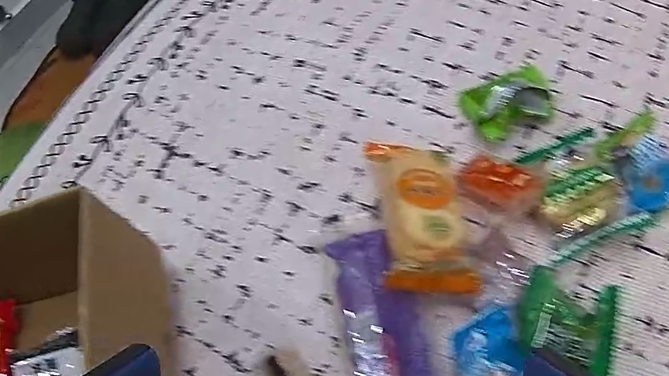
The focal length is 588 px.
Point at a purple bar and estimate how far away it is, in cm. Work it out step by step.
Location: (386, 336)
Endpoints: (343, 340), (423, 323)
Size in pixels = √((423 - 343)² + (340 - 323)²) = 82 px
True size ≈ 4.0 cm
Depth = focal length · true size / size in pixels = 588 · 4.0 / 82 = 28.7 cm
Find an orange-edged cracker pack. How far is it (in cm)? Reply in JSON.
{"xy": [420, 218], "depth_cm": 29.5}
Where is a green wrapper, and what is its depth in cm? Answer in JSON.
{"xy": [507, 101], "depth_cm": 33.5}
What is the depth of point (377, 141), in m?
0.368
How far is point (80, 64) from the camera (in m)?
1.141
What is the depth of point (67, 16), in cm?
115.6
